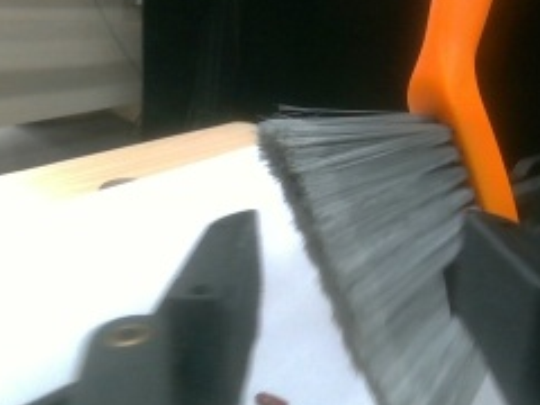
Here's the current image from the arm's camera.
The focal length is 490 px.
Query: depth from camera for the spot at [536, 284]
[meters]
Result: The spot at [536, 284] is at a depth of 0.070 meters.
Query: Next, the distance between the spot at [390, 16] and the spot at [3, 113]. [meters]
Result: The estimated distance from the spot at [3, 113] to the spot at [390, 16] is 1.086 meters.
Query: What's the depth of the spot at [347, 19] in this frame, in meters?
Result: Along the camera's viewing axis, the spot at [347, 19] is 1.089 meters out.
